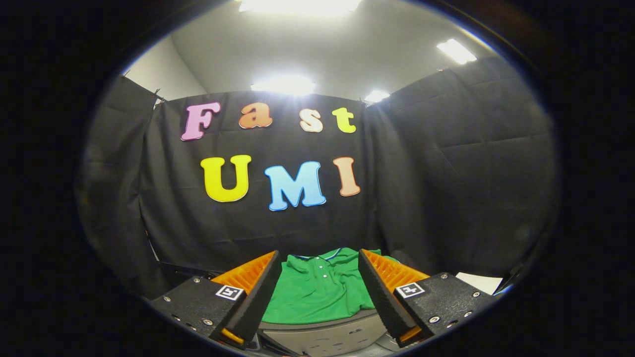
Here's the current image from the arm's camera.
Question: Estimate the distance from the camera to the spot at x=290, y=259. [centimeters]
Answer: That's 42.9 centimeters.

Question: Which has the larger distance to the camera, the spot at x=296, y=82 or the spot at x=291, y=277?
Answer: The farther one is the spot at x=296, y=82.

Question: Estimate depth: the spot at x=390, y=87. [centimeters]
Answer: It's roughly 217.0 centimeters from the lens.

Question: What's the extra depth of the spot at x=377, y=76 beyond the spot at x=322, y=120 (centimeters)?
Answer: 79.4 centimeters, approximately.

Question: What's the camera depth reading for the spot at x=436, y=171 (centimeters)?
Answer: It's 75.1 centimeters away.

